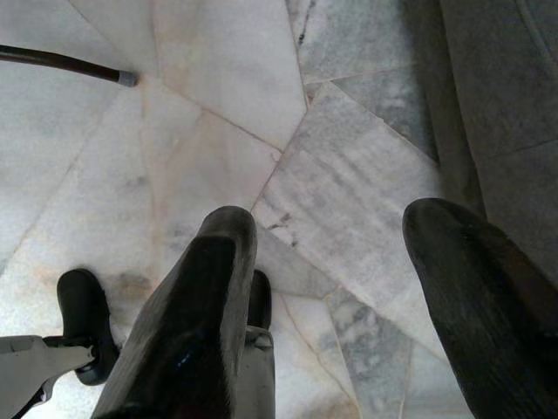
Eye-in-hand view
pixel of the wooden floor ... No wooden floor in this image
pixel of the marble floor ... <350, 165>
